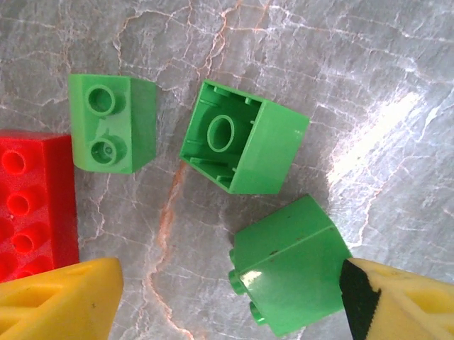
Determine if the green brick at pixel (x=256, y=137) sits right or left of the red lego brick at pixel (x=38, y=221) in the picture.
right

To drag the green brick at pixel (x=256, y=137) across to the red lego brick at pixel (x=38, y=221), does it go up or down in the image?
down

